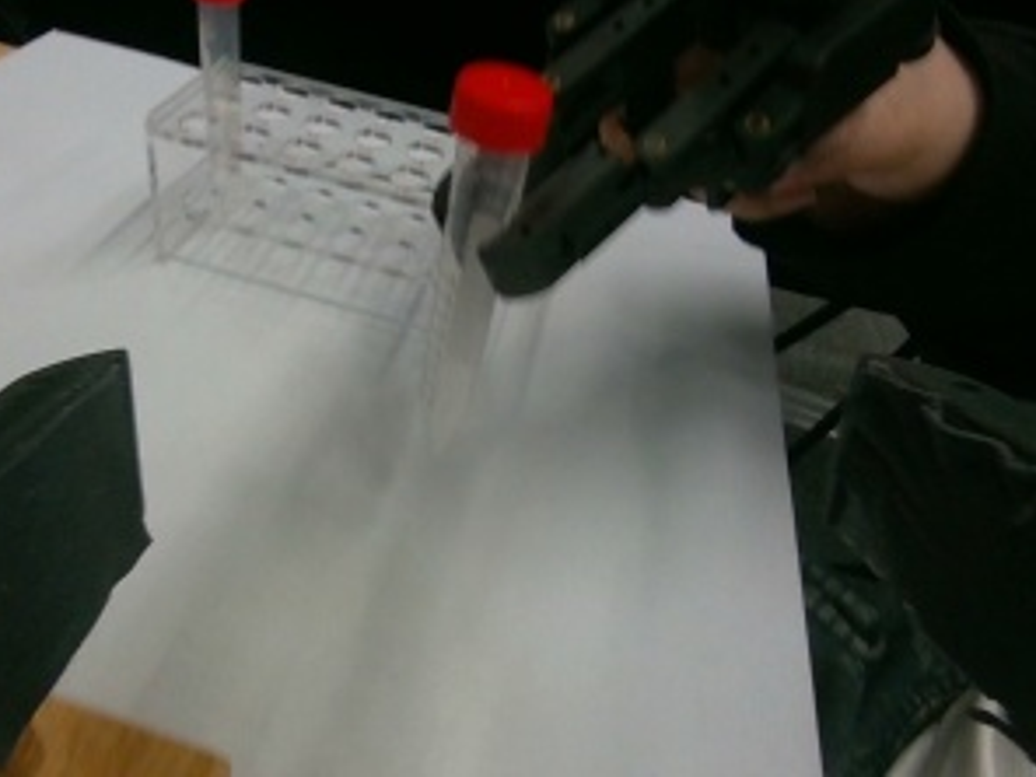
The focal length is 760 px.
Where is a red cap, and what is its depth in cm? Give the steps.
Location: (502, 92)
Edge pixels: (456, 97), (549, 116)
Size in the image = sqrt((549 - 456)**2 + (116 - 97)**2) = 95 px
Physical size ~ 2.0 cm
Depth = focal length * physical size / size in the image = 760 * 2.0 / 95 = 16.0 cm
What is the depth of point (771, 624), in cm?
26.6
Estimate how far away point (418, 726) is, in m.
0.223
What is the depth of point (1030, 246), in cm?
25.1
